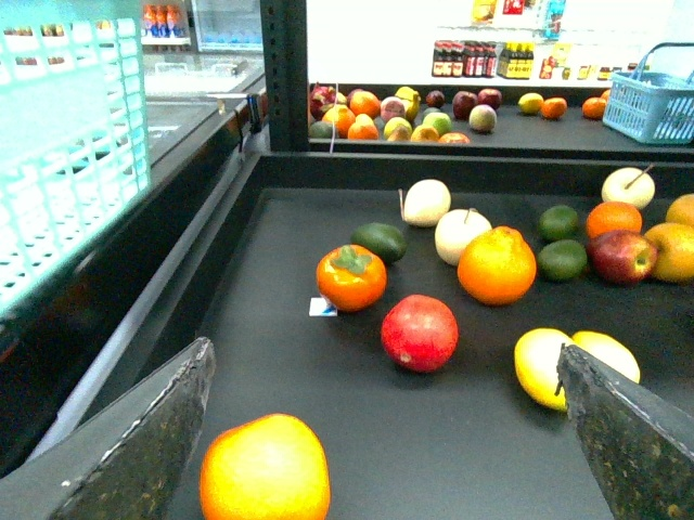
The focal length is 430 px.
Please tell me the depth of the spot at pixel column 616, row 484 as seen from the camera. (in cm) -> Estimated at 8.2 centimetres.
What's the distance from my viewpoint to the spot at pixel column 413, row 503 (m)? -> Estimated at 0.384 metres.
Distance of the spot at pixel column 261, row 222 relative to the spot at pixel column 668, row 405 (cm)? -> About 76.1 centimetres apart.
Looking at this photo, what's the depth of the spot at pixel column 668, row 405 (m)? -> Estimated at 0.078 metres.
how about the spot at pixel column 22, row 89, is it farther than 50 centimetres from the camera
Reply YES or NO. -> NO
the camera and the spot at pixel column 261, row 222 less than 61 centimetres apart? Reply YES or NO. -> NO
